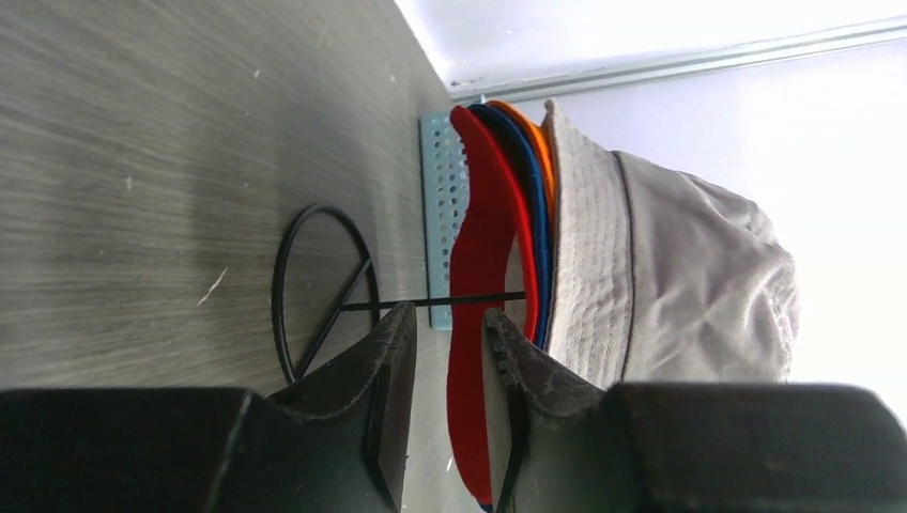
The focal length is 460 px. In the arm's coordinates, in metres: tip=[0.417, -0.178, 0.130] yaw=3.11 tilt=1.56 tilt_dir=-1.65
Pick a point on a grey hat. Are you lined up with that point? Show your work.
Grey hat: pixel (675, 310)
Going straight down, the gripper lands at: (161, 353)
Gap right in the picture ~ 0.067 m
Gap up in the picture ~ 0.026 m
Picture right, in the arm's axes = (cos(yaw), sin(yaw)) = (cos(3.11), sin(3.11)) = (-1.000, 0.032)
Picture up, in the arm's axes = (-sin(yaw), cos(yaw)) = (-0.032, -1.000)
Move = gap right * picture right + gap up * picture up = 0.067 * (-1.000, 0.032) + 0.026 * (-0.032, -1.000) = (-0.068, -0.024) m
New position = tip + move = (0.417, -0.178) + (-0.068, -0.024) = (0.349, -0.202) m
Length of the move = sqrt((-0.068)**2 + (-0.024)**2) = 0.072 m
Lined up (within 0.02 m)? 0.072 >= 0.02, so no
